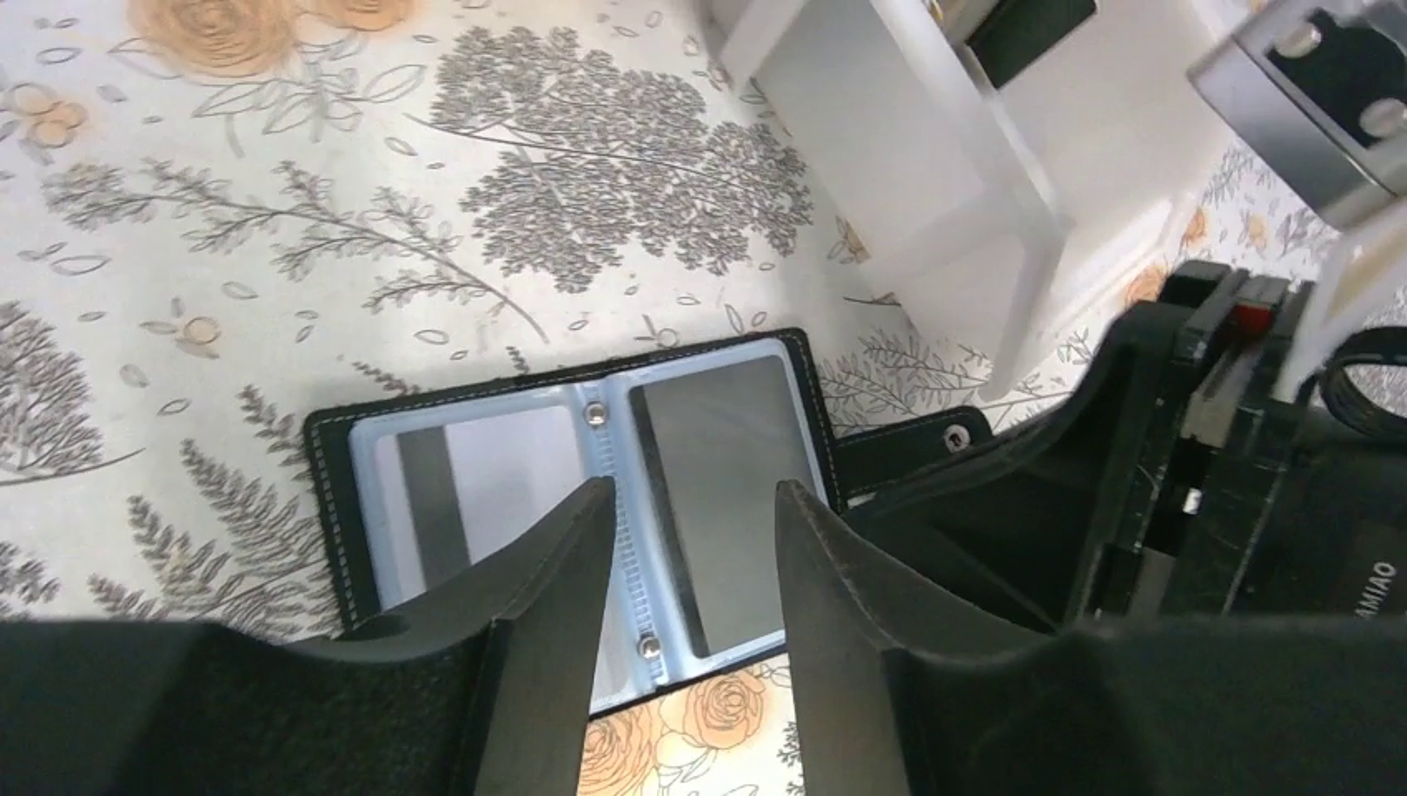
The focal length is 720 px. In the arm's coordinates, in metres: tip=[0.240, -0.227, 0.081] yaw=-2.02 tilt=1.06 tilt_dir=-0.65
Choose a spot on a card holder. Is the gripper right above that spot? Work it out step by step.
Card holder: at (696, 422)
Going straight down, the gripper lands at: (623, 501)
Error right in the image ≈ 0.022 m
Error up in the image ≈ 0.025 m
Image right, in the arm's axes = (cos(yaw), sin(yaw)) = (cos(-2.02), sin(-2.02)) = (-0.434, -0.901)
Image up, in the arm's axes = (-sin(yaw), cos(yaw)) = (0.901, -0.434)
Move = error right × image right + error up × image up = 0.022 × (-0.434, -0.901) + 0.025 × (0.901, -0.434) = (0.013, -0.031) m
Target = tip + move = (0.240, -0.227) + (0.013, -0.031) = (0.253, -0.258) m
Length of the move = √(0.013² + (-0.031)²) = 0.034 m
Lined up (within 0.02 m)? 0.034 ≥ 0.02, so no
